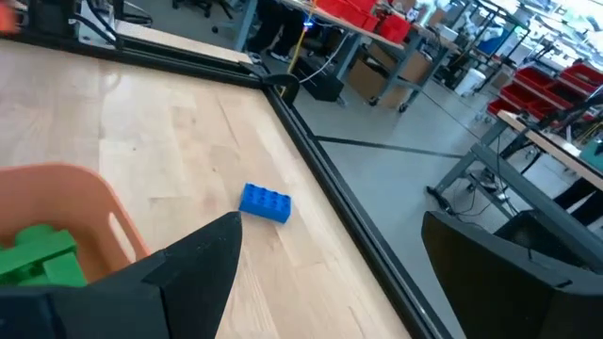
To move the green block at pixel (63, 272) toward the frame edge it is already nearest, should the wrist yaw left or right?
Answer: right
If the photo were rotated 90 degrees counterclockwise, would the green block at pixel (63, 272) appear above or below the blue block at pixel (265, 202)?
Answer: below
